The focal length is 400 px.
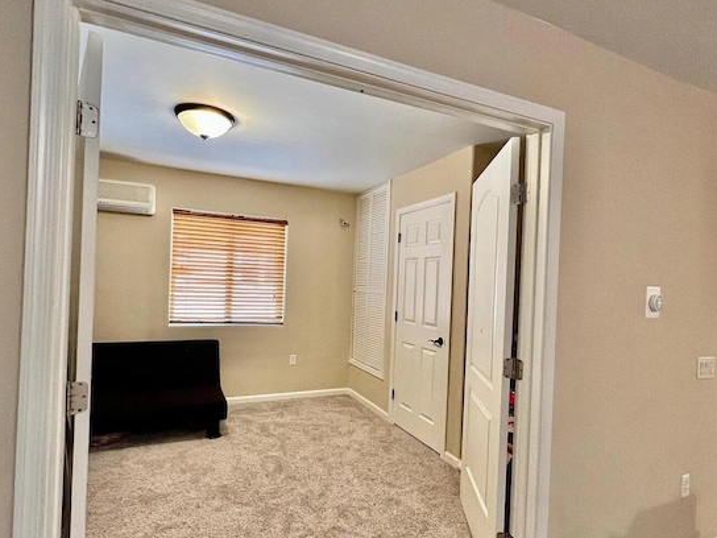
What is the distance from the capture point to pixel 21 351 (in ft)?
3.00

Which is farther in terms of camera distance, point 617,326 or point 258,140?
point 258,140

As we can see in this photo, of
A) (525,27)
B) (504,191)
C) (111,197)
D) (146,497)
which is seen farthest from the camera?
(111,197)

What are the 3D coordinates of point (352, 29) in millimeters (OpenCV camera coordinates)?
(-20, -740, 1286)

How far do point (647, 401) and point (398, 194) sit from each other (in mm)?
2810

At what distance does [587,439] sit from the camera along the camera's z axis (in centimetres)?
173

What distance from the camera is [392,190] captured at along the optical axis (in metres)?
4.25

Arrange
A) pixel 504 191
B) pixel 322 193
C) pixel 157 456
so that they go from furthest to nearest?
pixel 322 193
pixel 157 456
pixel 504 191

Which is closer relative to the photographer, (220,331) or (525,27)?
(525,27)

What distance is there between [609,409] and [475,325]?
2.48 feet

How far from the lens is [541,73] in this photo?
1.63 m

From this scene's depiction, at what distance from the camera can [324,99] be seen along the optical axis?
7.89 ft

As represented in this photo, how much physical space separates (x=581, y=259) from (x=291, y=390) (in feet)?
12.1

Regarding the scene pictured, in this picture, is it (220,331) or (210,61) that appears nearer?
(210,61)

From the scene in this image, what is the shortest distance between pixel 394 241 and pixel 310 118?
70.7 inches

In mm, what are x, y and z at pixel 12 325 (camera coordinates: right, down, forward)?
(-798, 130, 915)

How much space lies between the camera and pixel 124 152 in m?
3.56

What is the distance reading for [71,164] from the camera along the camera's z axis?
39.0 inches

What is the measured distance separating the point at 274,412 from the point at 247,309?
3.75 ft

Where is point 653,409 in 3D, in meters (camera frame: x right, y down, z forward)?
(1.38, 0.66, 1.90)

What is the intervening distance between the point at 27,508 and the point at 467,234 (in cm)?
288

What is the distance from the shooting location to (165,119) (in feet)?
9.15

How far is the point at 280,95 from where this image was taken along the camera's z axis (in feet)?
7.79
